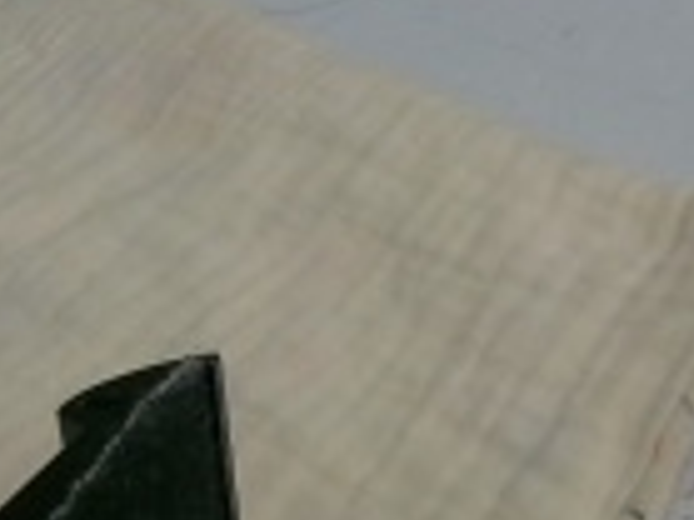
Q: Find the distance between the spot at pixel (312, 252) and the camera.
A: 23.0 cm
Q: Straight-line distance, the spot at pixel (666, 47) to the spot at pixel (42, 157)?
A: 14.9 cm
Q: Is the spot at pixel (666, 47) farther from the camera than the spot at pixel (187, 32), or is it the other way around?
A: the spot at pixel (187, 32)
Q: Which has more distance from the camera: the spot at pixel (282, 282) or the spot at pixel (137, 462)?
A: the spot at pixel (282, 282)
